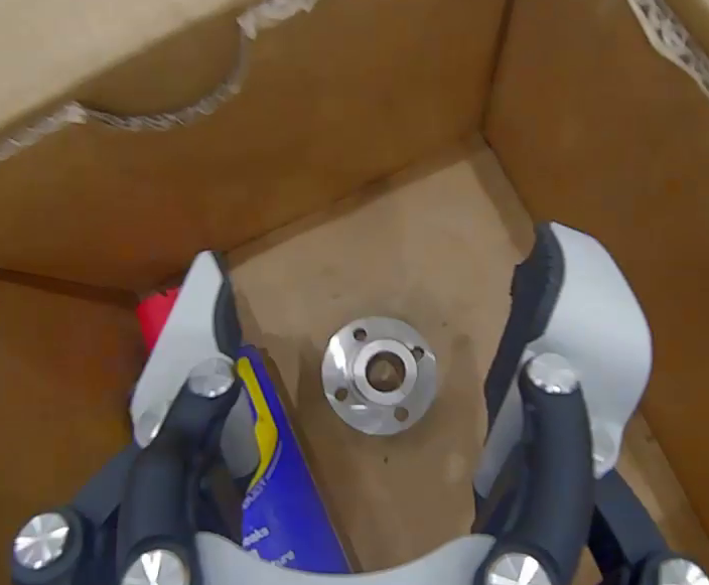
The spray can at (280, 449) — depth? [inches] 8.2 in
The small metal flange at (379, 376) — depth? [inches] 9.9 in
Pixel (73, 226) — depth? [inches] 7.0 in
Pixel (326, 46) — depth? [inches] 5.6 in
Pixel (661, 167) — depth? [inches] 5.0 in
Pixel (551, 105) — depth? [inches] 6.7 in
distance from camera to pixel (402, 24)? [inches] 5.8 in
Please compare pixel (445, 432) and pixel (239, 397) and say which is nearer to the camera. pixel (239, 397)
